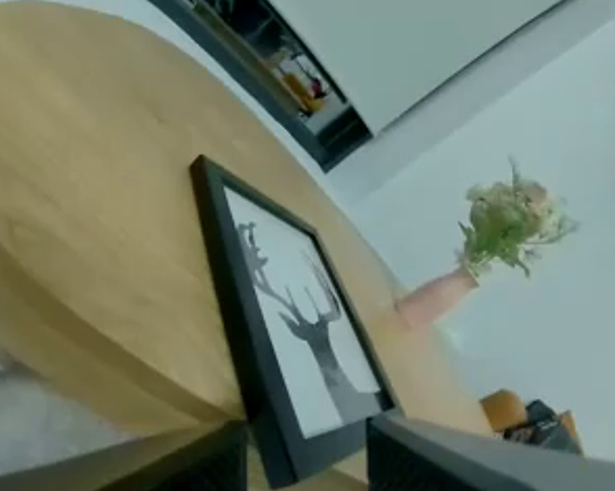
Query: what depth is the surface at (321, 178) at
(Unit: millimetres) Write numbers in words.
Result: one thousand ninety-one millimetres
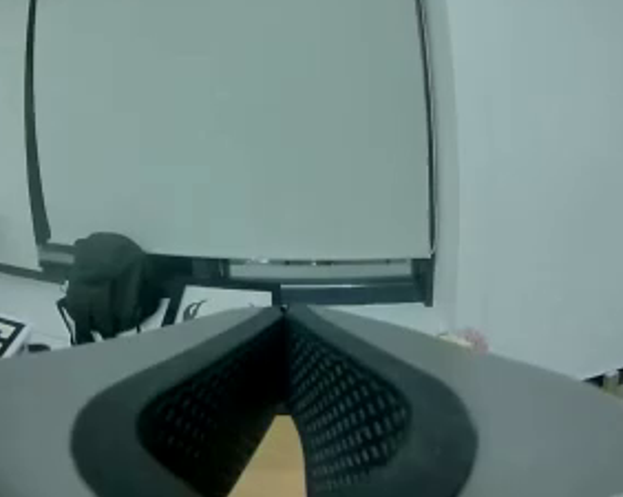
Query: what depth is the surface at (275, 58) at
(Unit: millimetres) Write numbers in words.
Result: one thousand twenty-two millimetres
